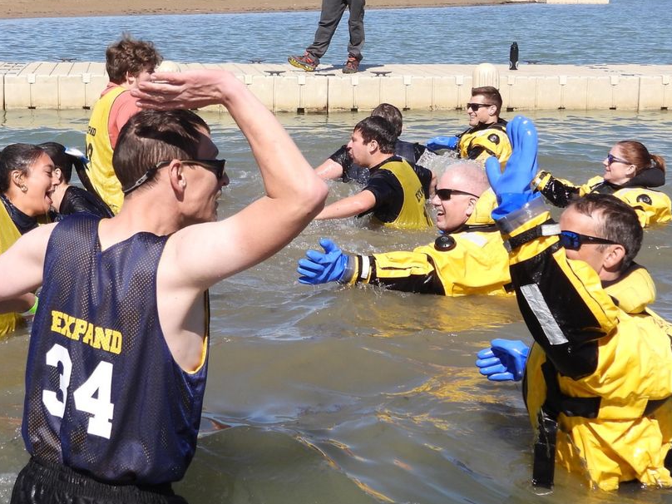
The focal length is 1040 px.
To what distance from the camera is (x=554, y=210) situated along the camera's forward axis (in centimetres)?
1023

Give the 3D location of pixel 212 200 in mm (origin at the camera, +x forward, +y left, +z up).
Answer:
(2934, 347, 146)

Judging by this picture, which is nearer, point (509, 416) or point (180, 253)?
point (180, 253)

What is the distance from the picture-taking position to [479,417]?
205 inches

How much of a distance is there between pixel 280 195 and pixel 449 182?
4087 millimetres

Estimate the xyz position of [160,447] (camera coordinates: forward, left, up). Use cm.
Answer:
(288, 49, -54)

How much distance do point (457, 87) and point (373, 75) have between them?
1297 millimetres

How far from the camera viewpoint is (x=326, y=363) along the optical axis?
19.5ft

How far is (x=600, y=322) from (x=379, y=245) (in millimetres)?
4872

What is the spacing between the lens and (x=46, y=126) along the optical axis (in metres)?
13.6

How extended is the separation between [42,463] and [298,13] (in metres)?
40.9

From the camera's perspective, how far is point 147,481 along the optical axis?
2.92 metres

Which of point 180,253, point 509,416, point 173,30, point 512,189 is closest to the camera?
point 180,253

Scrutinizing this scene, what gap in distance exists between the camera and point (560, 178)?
1145cm

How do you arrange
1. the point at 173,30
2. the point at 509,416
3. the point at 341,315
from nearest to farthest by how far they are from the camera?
the point at 509,416
the point at 341,315
the point at 173,30

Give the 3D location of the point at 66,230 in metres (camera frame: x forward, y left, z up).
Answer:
(2.88, 0.74, 0.06)

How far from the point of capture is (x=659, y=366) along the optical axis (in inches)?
156

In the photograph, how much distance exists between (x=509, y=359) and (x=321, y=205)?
236cm

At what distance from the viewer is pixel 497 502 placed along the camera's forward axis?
4302 mm

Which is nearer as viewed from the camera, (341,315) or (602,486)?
(602,486)

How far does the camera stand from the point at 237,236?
2623mm

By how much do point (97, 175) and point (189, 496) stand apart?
319 cm

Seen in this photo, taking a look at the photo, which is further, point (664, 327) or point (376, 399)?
point (376, 399)
